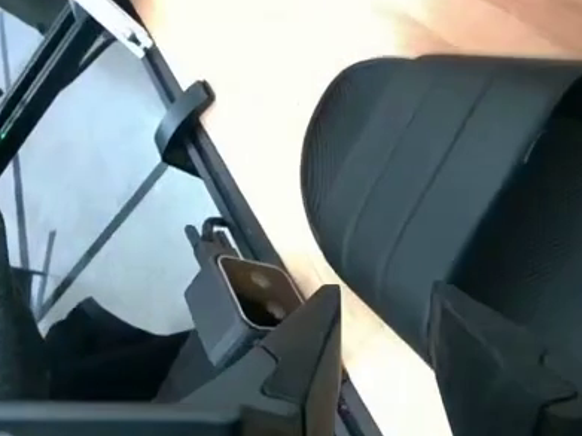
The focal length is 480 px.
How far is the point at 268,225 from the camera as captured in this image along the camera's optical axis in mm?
277

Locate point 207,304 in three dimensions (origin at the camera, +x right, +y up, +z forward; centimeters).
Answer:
(-3.5, -3.7, 20.9)

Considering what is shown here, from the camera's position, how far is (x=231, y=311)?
0.199 metres

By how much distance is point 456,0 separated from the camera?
0.235 m

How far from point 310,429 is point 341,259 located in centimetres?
12.7

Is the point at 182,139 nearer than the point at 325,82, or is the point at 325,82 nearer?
the point at 325,82

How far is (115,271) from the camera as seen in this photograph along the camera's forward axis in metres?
1.956

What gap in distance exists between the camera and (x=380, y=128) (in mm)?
186

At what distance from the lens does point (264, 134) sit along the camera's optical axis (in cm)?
30.3

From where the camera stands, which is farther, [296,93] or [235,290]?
[296,93]

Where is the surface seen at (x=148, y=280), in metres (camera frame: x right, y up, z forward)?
(-0.511, -0.226, 1.786)

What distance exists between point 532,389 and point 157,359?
0.639 metres

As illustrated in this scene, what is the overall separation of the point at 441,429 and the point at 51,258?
2482 mm

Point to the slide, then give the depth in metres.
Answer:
(573, 234), 0.167 metres

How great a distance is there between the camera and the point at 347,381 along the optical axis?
8.49 inches

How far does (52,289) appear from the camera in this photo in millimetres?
2258

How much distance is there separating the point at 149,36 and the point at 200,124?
14.7cm

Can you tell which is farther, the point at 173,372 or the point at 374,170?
the point at 173,372
